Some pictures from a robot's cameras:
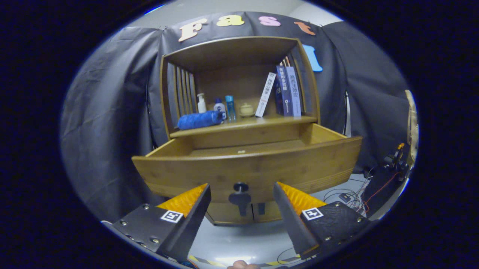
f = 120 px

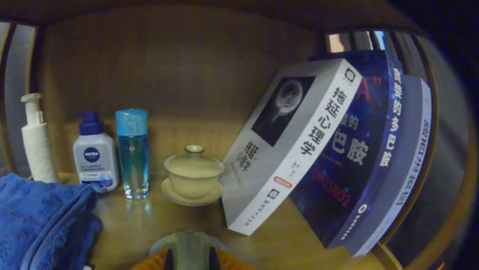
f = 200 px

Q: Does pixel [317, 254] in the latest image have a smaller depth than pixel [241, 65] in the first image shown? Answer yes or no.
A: Yes
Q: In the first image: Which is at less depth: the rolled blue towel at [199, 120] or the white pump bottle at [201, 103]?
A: The rolled blue towel
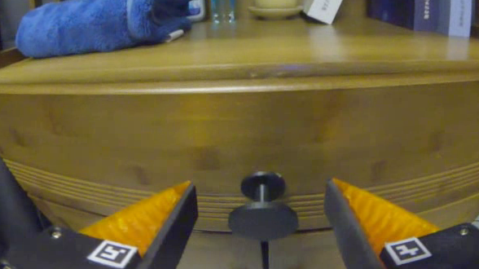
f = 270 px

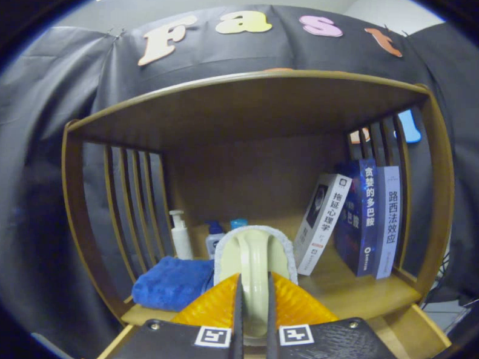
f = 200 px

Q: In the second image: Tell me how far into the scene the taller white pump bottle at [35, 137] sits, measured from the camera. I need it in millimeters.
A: Approximately 168 millimeters
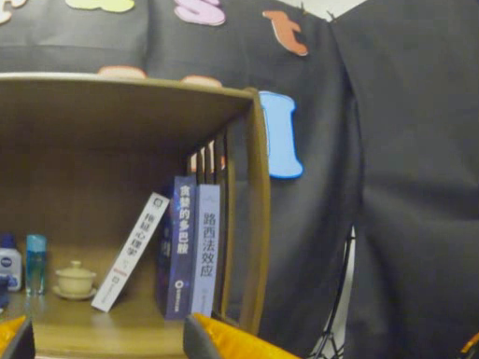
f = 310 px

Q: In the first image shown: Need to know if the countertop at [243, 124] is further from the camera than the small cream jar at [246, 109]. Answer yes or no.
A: No
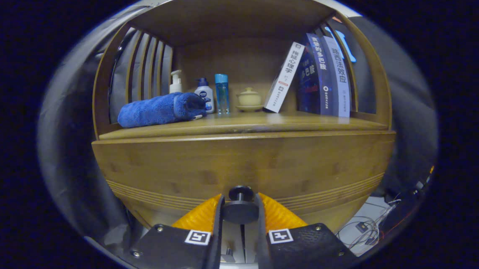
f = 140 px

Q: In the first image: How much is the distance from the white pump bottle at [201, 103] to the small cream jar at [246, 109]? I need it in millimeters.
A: Approximately 249 millimeters
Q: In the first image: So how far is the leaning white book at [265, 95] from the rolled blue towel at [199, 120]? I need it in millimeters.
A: Approximately 316 millimeters
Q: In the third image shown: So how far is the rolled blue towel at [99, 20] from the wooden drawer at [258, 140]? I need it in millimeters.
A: Approximately 170 millimeters
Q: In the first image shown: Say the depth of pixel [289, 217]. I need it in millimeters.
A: Approximately 77 millimeters
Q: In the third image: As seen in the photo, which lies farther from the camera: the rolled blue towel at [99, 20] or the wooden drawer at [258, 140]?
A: The rolled blue towel
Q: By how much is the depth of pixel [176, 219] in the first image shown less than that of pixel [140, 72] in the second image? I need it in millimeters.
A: 217 millimeters
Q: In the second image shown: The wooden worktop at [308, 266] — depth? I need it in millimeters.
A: Approximately 166 millimeters
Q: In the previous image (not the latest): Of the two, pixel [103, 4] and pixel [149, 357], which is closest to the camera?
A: Pixel [149, 357]
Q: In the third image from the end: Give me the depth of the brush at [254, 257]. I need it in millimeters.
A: Approximately 135 millimeters
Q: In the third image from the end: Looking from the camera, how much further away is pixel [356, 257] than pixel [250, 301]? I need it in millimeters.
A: Approximately 217 millimeters
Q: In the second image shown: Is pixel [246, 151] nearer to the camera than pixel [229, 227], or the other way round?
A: Pixel [229, 227]
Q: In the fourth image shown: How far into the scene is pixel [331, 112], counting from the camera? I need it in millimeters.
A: Approximately 323 millimeters
